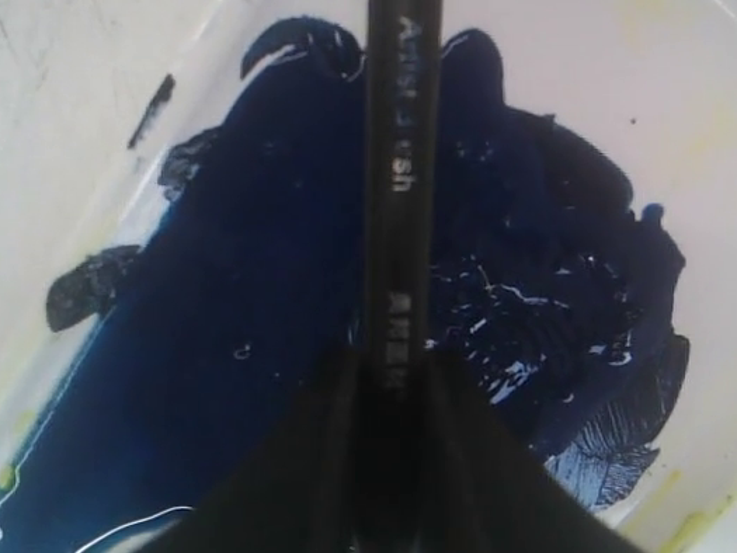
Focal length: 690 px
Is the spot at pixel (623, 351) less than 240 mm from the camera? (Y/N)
Y
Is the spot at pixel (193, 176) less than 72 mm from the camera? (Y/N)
N
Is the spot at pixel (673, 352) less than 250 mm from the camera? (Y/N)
Y
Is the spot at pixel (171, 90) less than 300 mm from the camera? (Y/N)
Y
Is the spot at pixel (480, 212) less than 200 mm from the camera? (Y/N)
Y
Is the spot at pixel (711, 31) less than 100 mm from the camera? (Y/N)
N
